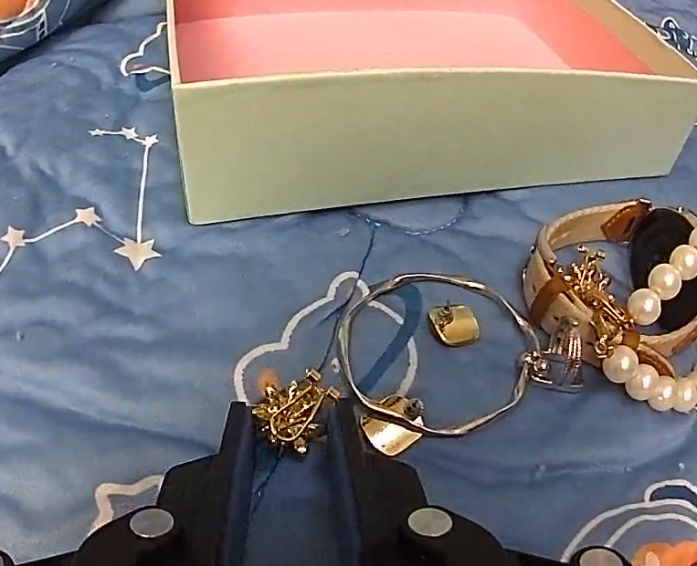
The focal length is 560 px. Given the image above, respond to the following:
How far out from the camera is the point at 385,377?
0.457 feet

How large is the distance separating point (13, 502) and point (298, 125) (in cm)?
11.8

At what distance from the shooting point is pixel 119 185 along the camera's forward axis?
0.551ft

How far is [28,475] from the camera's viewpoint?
0.10m

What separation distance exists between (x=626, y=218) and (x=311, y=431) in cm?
12.6

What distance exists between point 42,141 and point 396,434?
6.11 inches

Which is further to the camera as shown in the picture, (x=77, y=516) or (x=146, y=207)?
(x=146, y=207)

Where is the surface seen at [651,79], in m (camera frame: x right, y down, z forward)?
(0.108, -0.070, 0.167)

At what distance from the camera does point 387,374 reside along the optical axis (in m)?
0.14

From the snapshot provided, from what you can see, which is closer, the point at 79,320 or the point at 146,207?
the point at 79,320

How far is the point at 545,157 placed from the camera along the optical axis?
0.604 feet

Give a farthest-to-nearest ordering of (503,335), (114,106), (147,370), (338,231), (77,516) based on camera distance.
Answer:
(114,106) → (338,231) → (503,335) → (147,370) → (77,516)

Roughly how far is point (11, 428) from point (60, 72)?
6.49 inches

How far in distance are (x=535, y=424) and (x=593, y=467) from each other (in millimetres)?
19

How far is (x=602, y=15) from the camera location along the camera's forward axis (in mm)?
226

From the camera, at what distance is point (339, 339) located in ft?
0.47

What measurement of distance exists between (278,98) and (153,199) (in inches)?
2.24

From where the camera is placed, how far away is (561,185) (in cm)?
19.8

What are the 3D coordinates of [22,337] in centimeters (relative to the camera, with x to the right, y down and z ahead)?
(-8.2, 1.4, 12.4)

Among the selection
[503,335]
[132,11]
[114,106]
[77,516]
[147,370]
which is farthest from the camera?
[132,11]

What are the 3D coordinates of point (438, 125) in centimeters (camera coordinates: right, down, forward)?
(2.7, -4.7, 16.1)

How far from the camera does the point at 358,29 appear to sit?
0.26 meters
